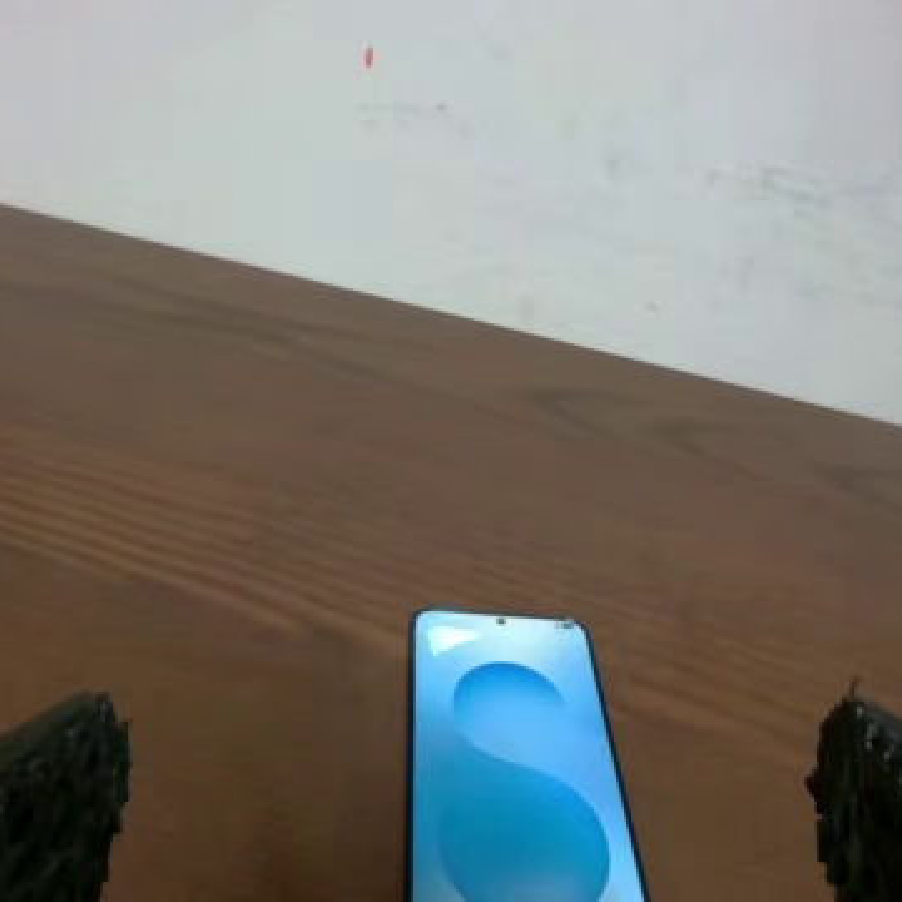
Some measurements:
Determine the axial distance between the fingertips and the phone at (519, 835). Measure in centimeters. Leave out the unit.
11.3
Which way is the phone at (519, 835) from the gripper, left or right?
right
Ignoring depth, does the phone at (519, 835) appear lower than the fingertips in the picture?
yes
